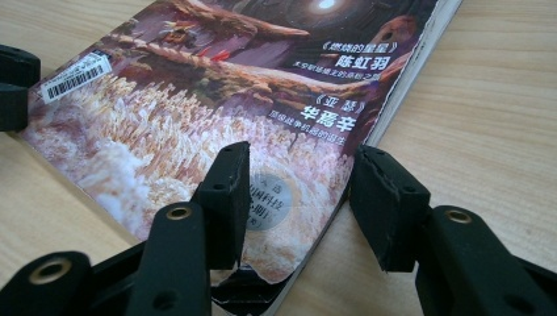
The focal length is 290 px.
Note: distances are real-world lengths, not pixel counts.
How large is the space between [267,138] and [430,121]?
7.5 centimetres

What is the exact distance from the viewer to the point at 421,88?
5.41 inches

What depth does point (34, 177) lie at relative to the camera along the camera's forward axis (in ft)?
0.449

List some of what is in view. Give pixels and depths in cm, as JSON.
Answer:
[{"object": "magazine", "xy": [217, 99], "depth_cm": 13.2}, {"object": "round silver sticker", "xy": [267, 200], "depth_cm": 9.6}]

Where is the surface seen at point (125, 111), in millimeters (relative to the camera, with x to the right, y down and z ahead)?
(-74, -23, 139)

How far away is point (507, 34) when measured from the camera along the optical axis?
14.8 cm

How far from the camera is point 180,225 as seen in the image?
2.53 inches

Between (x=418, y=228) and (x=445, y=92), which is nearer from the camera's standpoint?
(x=418, y=228)

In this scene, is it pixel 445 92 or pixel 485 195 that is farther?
pixel 445 92

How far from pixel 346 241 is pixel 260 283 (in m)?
0.035

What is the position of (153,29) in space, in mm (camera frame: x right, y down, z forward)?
(-79, -82, 180)

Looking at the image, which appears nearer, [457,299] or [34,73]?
[457,299]

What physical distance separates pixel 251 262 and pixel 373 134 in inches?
2.44

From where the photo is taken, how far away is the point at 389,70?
0.118m

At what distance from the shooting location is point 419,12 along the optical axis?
13.7 cm

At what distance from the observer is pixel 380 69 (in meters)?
0.120

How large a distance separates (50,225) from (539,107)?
0.217 metres

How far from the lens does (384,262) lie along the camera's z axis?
0.076 m
